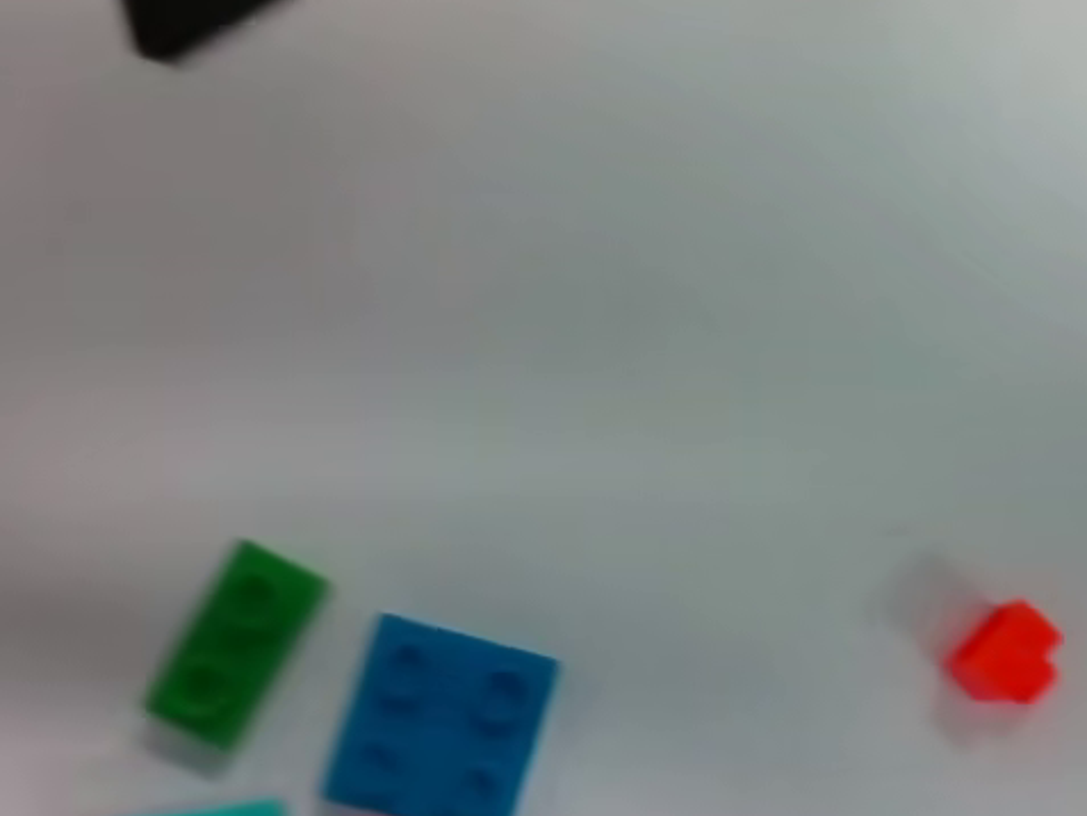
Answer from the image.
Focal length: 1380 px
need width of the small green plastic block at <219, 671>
1.6 centimetres.

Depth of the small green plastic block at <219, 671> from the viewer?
22.3 centimetres.

